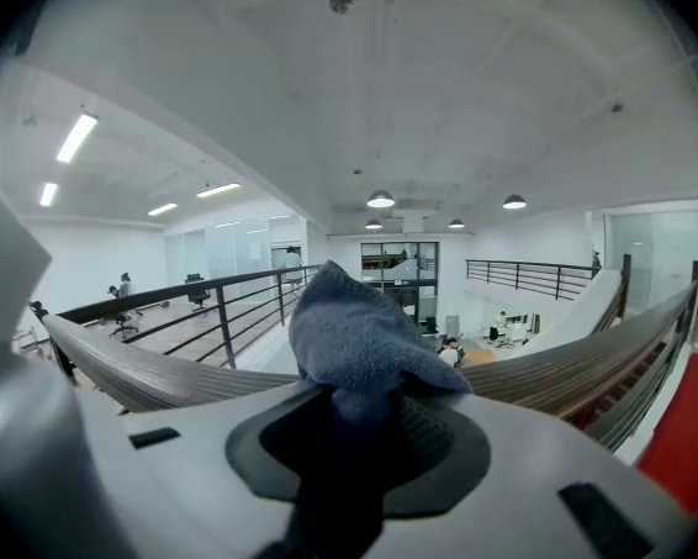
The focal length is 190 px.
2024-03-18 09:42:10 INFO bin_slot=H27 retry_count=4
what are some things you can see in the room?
railings, ceiling lights, glass panels, office chairs, stairs

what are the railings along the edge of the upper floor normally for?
they keep people from falling off the edge.

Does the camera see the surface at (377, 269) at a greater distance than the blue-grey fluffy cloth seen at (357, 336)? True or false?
True

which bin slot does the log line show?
slot H27

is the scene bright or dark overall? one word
bright

